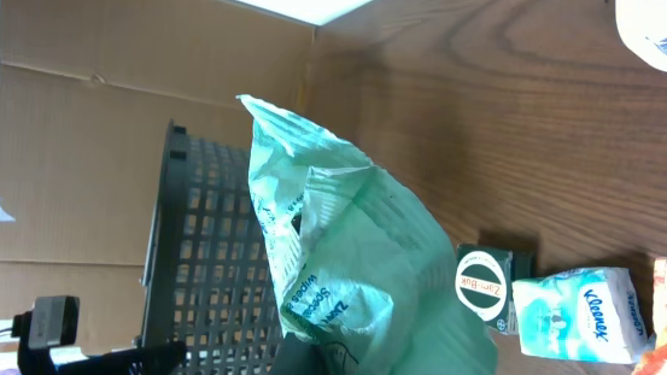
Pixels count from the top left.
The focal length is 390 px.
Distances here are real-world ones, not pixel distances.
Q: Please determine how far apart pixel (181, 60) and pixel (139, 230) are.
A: 15.0 inches
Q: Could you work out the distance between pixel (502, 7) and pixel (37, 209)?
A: 35.1 inches
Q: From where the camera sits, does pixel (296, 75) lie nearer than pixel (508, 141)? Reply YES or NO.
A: NO
